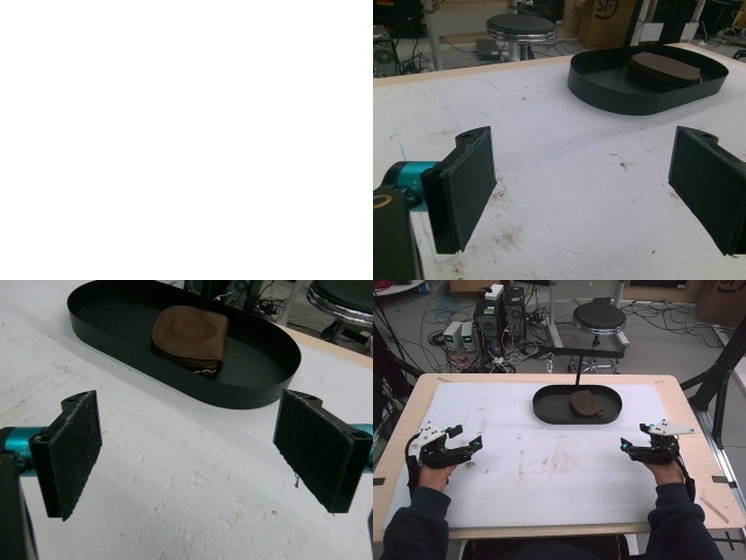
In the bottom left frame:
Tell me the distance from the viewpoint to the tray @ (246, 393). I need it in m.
0.239
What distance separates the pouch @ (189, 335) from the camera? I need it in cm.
28.1
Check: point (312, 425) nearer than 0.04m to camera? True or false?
False
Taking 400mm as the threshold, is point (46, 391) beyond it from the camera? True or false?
False
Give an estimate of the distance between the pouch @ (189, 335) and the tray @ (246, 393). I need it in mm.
97
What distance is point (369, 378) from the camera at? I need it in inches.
12.7
